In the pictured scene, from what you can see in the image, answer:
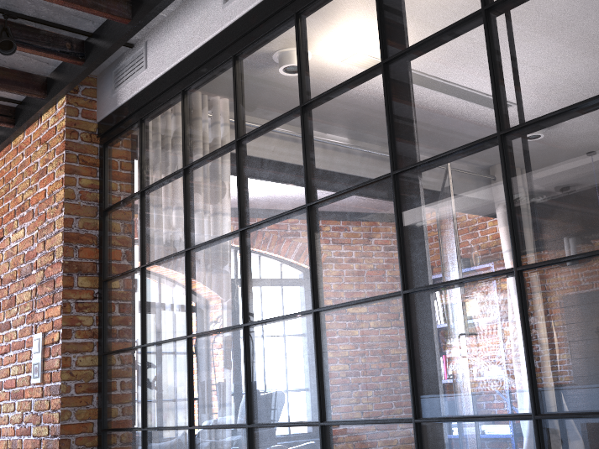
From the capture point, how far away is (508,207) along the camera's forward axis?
1.95m

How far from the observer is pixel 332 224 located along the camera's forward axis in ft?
8.34

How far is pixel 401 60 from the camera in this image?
2351 millimetres

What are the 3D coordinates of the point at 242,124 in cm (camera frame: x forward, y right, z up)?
(305, -23, 41)

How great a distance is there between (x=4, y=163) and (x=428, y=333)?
11.7ft

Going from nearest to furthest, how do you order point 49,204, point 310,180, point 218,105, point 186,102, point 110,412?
1. point 310,180
2. point 218,105
3. point 186,102
4. point 110,412
5. point 49,204

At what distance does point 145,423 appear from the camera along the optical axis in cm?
345

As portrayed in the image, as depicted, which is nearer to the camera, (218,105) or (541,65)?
(541,65)

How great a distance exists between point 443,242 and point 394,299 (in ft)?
0.84

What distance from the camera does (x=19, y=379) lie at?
166 inches

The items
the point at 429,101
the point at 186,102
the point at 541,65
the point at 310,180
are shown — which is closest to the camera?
the point at 541,65

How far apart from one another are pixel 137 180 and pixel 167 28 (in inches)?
30.0

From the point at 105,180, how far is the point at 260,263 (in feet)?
5.09

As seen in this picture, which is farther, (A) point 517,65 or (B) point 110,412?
(B) point 110,412

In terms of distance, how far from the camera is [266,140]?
291 cm

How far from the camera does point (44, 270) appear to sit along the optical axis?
4.09m

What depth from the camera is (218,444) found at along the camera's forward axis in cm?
296

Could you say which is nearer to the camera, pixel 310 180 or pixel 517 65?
pixel 517 65

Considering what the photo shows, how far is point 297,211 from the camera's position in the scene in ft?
8.87

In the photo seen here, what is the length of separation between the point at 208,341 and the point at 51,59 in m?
1.88

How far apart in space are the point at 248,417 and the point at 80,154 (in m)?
1.94

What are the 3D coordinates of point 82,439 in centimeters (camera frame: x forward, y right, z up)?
(376, -106, -106)

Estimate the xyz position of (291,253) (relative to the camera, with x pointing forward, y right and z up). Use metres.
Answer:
(2.71, -0.03, -0.10)
